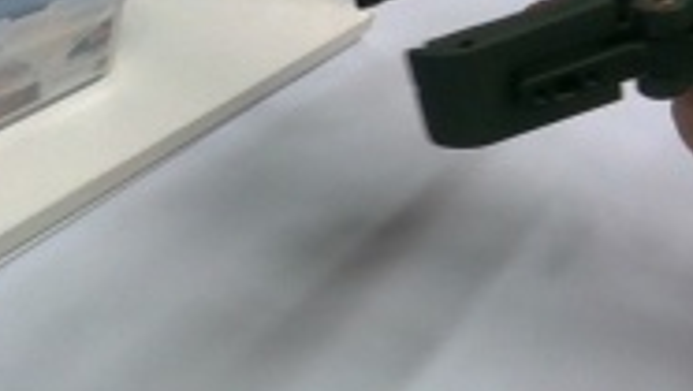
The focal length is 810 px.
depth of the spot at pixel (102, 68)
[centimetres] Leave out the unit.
28.6

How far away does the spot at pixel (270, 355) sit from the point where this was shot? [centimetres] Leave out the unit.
23.4

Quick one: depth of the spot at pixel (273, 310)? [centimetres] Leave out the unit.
24.7

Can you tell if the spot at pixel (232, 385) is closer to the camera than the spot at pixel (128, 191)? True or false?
true

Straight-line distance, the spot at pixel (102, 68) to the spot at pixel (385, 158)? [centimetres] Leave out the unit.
11.5

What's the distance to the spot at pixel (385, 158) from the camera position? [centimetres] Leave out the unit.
32.5

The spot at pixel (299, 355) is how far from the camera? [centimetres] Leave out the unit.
23.7

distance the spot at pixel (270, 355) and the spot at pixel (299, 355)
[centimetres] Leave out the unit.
0.9

